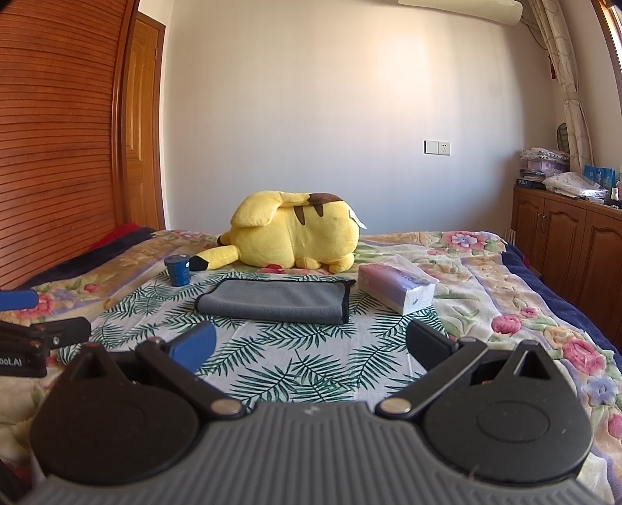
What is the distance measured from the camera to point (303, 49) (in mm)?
1488

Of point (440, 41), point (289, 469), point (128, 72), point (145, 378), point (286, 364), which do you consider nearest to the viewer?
point (289, 469)

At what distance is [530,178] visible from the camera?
1.316 m

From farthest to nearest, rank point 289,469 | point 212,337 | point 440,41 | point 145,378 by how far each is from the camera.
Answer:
point 440,41 > point 212,337 > point 145,378 > point 289,469

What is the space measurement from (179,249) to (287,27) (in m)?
1.595

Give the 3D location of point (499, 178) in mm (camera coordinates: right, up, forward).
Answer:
(1202, 498, 1523)

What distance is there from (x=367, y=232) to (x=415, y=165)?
0.522m

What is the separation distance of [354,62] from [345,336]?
1686 mm

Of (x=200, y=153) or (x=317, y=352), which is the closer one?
(x=317, y=352)

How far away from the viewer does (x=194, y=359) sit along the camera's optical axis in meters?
0.098

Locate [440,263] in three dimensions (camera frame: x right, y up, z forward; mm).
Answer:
(381, -24, 801)

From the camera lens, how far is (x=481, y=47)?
4.171ft

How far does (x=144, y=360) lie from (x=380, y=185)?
1.741m

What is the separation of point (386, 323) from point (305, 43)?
5.846ft

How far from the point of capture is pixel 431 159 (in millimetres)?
1583

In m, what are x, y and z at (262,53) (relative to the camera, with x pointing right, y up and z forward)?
(-0.332, 1.319, 1.525)

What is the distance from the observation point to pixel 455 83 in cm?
140.4

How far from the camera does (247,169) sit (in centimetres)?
178.2

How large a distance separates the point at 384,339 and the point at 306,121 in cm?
154.4

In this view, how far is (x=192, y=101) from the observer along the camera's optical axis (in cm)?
167.9

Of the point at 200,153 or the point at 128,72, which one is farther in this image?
the point at 200,153

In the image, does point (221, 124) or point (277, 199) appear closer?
point (277, 199)

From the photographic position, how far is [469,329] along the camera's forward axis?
1.572ft
